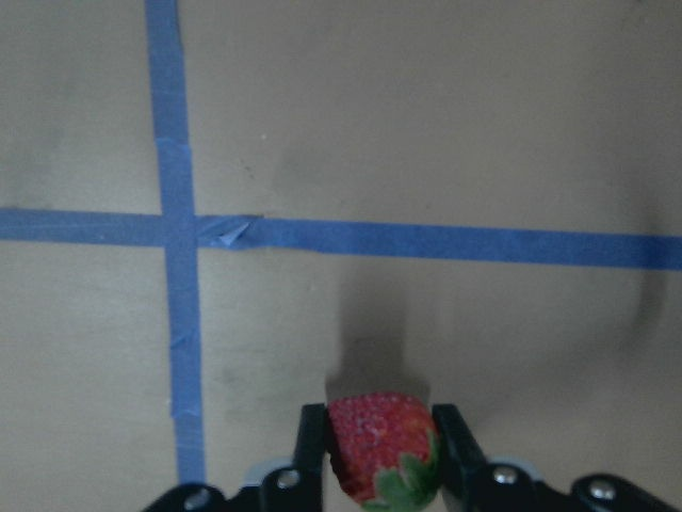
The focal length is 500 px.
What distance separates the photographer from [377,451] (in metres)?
0.13

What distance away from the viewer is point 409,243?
0.476ft

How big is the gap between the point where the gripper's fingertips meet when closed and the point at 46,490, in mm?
122

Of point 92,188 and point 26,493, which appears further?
point 26,493

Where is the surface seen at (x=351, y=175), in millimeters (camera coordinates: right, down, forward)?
(2, -23, 141)

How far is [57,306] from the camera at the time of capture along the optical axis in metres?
0.16

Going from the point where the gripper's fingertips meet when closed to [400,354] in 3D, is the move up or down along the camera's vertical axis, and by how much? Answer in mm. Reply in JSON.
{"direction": "up", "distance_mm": 28}

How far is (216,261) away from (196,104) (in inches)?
1.81

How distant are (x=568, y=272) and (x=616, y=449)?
0.206 ft

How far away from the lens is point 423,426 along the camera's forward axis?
0.13 meters

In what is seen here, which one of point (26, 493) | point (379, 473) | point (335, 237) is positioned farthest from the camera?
point (26, 493)

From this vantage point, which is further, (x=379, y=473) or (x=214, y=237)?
(x=214, y=237)

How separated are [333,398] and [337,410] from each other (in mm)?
16

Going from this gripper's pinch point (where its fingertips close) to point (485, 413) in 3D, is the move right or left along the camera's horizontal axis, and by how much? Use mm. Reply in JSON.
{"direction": "right", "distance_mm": 33}

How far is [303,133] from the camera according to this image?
0.455ft

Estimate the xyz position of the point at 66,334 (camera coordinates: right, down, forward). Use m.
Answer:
(-0.089, 0.025, 0.160)

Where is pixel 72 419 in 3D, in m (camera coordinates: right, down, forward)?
(-0.092, 0.055, 0.168)

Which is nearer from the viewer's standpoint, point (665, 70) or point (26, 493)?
point (665, 70)

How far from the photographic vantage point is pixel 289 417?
0.16 metres

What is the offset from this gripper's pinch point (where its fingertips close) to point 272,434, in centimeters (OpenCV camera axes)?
(-3.6, 0.1, 0.4)

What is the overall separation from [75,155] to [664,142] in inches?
6.53

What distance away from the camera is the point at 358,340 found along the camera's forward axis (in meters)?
0.15

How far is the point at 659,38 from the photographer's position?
0.13 meters

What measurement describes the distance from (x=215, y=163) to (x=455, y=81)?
7.0 centimetres

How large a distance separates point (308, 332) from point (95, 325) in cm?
6.9

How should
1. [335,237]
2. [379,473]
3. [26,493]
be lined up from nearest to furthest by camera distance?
1. [379,473]
2. [335,237]
3. [26,493]

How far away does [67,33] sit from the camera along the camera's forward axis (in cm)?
13.6
